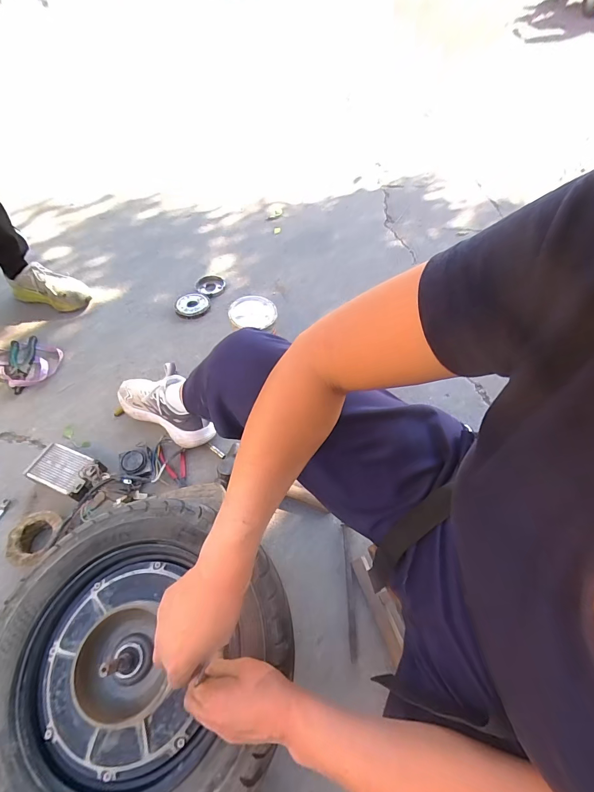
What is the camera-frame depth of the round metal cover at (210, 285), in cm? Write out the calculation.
Edges: (195, 286), (226, 286)
Real span across the view ≈ 10.2 cm
Span in pixels = 226 - 195 = 31 px
Focal length ≈ 340 px
Depth = focal length * real span / span in pixels = 340 * 10.2 / 31 = 111.9 cm
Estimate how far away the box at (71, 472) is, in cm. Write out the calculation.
Edges: (24, 472), (108, 476)
Real span across the view ≈ 17.5 cm
Span in pixels = sqrt((108 - 24)^2 + (476 - 472)^2) = 84 px
Depth = focal length * real span / span in pixels = 340 * 17.5 / 84 = 70.8 cm
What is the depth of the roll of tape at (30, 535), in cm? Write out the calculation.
Edges: (50, 510), (14, 565)
Real span across the view ≈ 12.4 cm
Span in pixels = sqrt((50 - 14)^2 + (565 - 510)^2) = 66 px
Depth = focal length * real span / span in pixels = 340 * 12.4 / 66 = 63.9 cm
